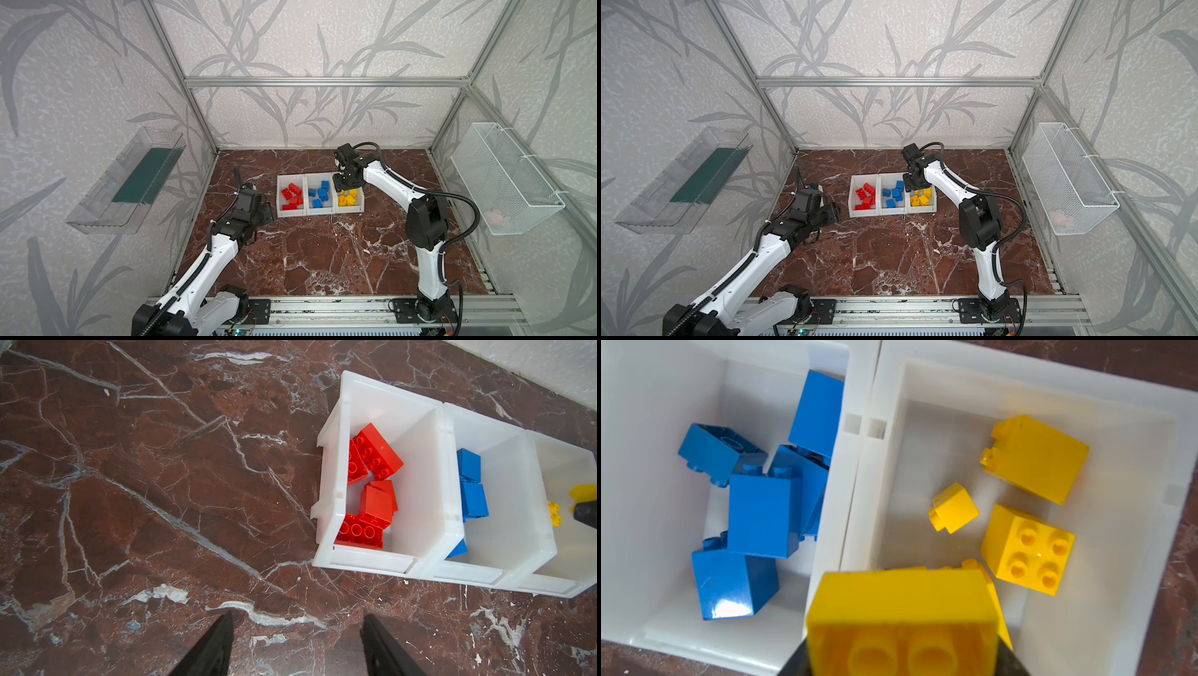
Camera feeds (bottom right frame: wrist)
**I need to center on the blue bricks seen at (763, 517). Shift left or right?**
left

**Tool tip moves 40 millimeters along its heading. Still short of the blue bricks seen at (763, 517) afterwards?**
yes

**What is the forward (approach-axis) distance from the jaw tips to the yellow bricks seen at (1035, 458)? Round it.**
around 3 inches

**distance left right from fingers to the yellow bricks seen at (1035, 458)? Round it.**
right: 3 inches

